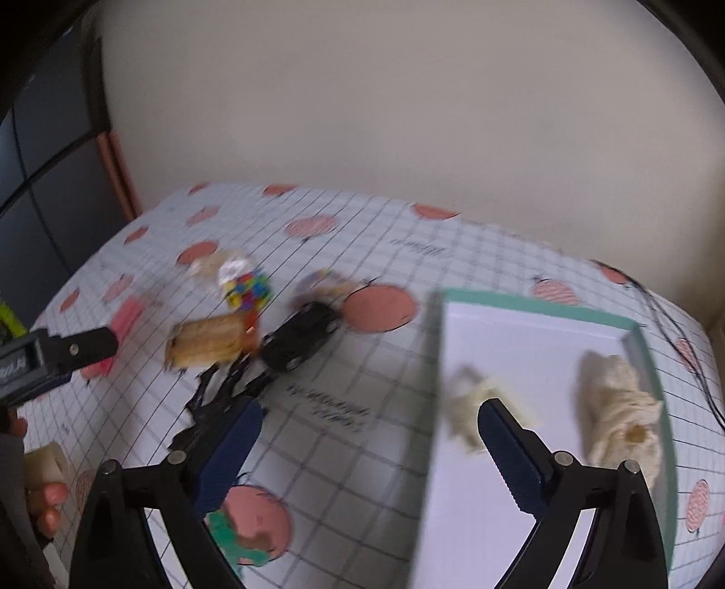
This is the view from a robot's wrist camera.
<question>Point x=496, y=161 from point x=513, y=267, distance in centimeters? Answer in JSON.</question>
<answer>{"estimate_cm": 18.0}</answer>
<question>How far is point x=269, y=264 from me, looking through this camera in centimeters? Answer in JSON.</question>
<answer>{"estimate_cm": 31.7}</answer>
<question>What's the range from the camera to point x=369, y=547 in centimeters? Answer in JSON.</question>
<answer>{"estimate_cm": 13.0}</answer>
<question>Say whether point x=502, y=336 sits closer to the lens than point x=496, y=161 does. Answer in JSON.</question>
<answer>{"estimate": true}</answer>
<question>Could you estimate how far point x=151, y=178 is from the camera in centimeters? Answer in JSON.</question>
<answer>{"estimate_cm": 80.6}</answer>
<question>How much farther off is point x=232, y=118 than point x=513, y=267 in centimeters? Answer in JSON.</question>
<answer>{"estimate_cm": 17.6}</answer>
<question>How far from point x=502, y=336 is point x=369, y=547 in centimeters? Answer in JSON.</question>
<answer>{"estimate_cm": 20.0}</answer>
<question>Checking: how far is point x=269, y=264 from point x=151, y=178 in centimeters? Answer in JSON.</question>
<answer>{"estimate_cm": 108.6}</answer>
